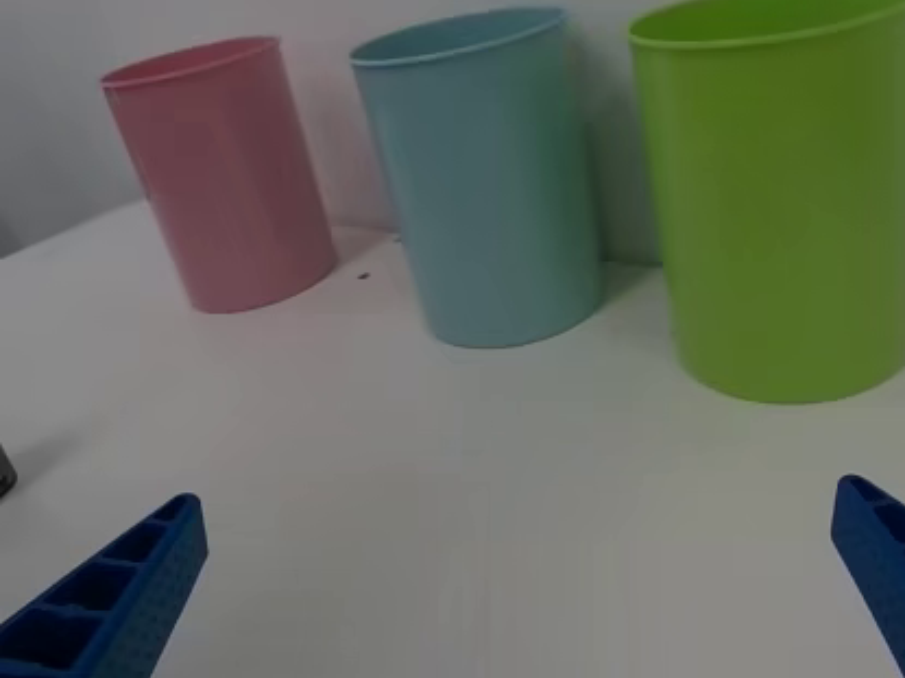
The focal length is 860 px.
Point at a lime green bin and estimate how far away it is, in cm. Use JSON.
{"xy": [779, 186], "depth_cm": 43.3}
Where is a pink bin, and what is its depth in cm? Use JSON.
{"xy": [216, 173], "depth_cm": 70.2}
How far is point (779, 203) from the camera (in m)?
0.439
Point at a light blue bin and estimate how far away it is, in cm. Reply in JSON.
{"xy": [485, 177], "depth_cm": 56.1}
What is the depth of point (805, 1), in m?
0.507
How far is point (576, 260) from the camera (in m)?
0.630
